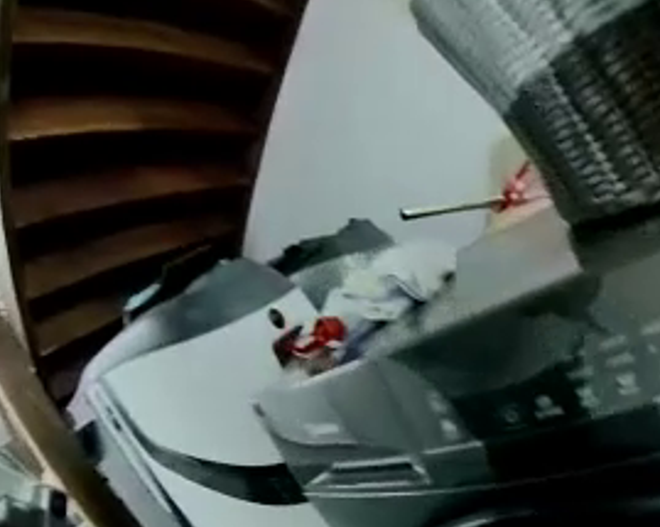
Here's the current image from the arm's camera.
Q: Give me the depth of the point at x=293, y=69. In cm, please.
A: It's roughly 175 cm from the lens.
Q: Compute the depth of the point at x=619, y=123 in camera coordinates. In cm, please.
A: Estimated at 22 cm.
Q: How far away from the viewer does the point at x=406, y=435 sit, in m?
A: Roughly 0.28 m.
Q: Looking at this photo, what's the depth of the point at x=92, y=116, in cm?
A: Depth: 116 cm.
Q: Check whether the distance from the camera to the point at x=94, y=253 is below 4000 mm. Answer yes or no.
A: yes
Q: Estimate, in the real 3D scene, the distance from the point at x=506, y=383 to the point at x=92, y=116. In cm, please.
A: It's about 144 cm.
